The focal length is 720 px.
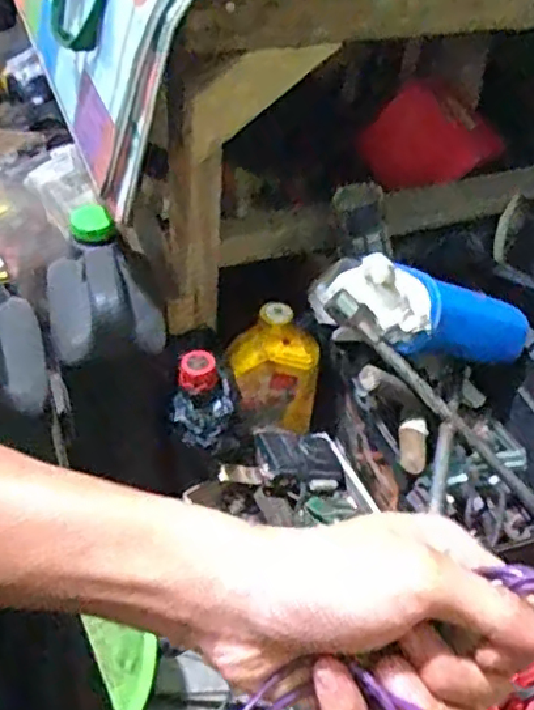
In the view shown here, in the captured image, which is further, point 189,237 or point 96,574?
point 189,237

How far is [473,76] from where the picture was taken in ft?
3.191

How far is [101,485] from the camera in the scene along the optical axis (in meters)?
0.285

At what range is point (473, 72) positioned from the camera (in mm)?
972

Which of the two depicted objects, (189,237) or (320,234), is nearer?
(189,237)

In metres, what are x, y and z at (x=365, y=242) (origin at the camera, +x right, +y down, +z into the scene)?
(0.118, -0.135, 0.854)

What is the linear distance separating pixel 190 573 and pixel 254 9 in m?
0.481

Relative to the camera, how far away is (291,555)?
0.261 m

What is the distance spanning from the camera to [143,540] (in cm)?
27.0

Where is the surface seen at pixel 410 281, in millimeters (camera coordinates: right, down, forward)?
(144, -74, 720)

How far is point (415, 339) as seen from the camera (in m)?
0.742

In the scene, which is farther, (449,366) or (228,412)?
(449,366)

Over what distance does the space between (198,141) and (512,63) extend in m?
0.527

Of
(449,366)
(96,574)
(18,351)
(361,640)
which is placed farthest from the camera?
(449,366)

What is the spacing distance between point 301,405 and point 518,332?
0.291 m

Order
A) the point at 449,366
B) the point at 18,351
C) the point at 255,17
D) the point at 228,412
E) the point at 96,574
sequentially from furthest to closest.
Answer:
the point at 449,366, the point at 228,412, the point at 18,351, the point at 255,17, the point at 96,574

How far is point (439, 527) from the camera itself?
10.81 inches

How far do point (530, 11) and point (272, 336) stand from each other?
0.434 m

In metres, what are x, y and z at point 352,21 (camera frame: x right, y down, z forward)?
(0.075, -0.290, 0.613)

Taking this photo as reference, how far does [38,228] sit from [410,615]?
759 millimetres

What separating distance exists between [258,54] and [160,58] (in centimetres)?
8.3

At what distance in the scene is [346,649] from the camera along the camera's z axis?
25.0 cm

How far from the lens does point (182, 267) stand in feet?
2.550
